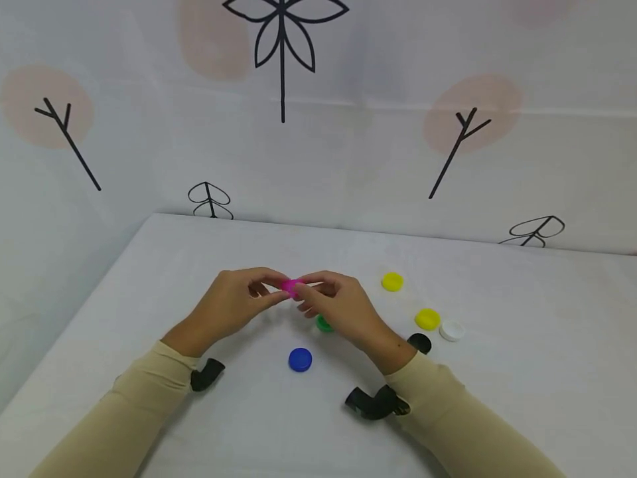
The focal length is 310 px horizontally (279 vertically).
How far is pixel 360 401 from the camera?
373mm

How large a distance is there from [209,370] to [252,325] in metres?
0.100

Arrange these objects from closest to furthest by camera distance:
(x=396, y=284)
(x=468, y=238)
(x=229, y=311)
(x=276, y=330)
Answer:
(x=229, y=311), (x=276, y=330), (x=396, y=284), (x=468, y=238)

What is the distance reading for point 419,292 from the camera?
521 mm

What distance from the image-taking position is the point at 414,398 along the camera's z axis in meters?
0.333

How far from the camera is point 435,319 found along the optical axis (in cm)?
48.9

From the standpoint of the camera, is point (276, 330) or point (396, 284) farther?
point (396, 284)

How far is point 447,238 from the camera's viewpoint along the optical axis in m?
0.634

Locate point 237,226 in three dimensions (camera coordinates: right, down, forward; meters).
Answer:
(-0.171, -0.030, 0.644)

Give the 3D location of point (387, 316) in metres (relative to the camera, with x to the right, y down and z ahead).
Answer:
(0.106, 0.133, 0.495)

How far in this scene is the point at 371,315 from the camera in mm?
374

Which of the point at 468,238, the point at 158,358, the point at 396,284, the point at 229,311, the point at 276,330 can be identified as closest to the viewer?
the point at 158,358

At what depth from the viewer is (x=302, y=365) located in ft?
1.406

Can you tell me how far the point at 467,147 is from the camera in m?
0.481

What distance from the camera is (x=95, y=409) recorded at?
297 mm

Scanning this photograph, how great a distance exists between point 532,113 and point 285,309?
0.459 meters

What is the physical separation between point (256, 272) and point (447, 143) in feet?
1.123

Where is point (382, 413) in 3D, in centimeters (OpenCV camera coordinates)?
(7.2, 22.2, 36.5)

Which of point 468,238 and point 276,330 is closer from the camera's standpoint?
point 276,330

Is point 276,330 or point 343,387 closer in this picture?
point 343,387

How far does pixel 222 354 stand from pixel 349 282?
8.46 inches

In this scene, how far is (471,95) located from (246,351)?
1.601 ft

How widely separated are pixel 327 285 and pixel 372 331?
105 millimetres
